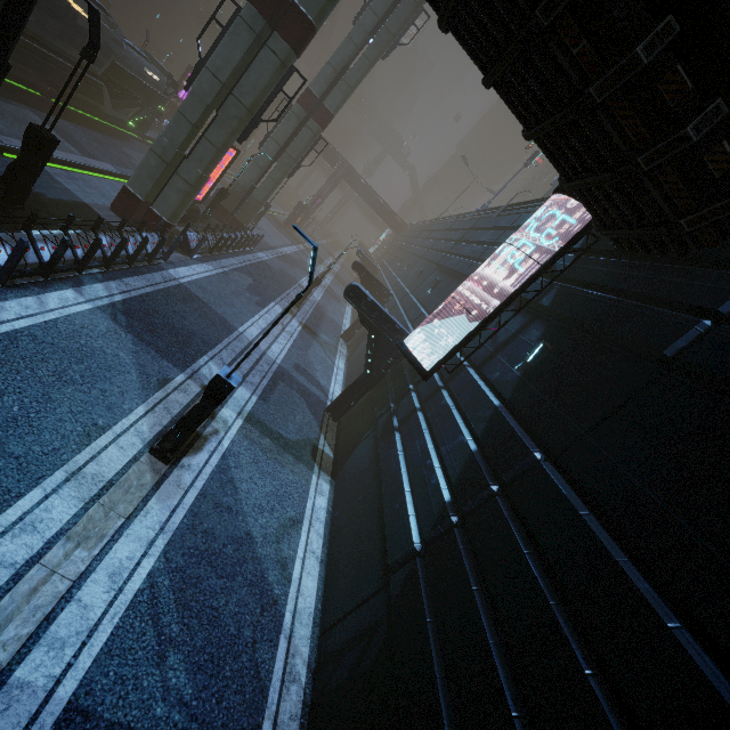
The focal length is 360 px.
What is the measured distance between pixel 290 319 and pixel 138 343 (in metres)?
11.7

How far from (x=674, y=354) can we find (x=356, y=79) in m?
24.5

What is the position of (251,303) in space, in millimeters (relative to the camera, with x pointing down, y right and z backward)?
(-3130, -5820, -18719)

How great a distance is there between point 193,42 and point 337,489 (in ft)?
223

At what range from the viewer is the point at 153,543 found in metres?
6.56

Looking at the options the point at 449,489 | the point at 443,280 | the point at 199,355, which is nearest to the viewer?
the point at 449,489

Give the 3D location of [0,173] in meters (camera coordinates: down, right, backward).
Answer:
(-5.83, -11.12, -11.13)

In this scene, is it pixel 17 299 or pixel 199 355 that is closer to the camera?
pixel 17 299

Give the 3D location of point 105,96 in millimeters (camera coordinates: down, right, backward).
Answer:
(-16513, -15952, -22438)

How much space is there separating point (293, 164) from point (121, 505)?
76.5 ft

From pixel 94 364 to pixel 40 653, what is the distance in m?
5.77

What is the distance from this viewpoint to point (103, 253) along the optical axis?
11336 mm

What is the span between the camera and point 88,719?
4480 millimetres

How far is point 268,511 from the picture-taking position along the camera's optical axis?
917 centimetres

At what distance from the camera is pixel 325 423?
49.4 feet

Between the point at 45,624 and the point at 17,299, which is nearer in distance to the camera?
the point at 45,624

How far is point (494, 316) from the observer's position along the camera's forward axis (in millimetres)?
10266

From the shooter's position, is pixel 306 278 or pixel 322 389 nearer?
pixel 322 389

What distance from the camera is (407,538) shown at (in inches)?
284

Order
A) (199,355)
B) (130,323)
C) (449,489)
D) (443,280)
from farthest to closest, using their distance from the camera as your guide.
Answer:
1. (443,280)
2. (199,355)
3. (130,323)
4. (449,489)

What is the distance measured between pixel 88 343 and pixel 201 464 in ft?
13.2

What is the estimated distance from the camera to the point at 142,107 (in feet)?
86.5

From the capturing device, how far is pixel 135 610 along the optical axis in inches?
222
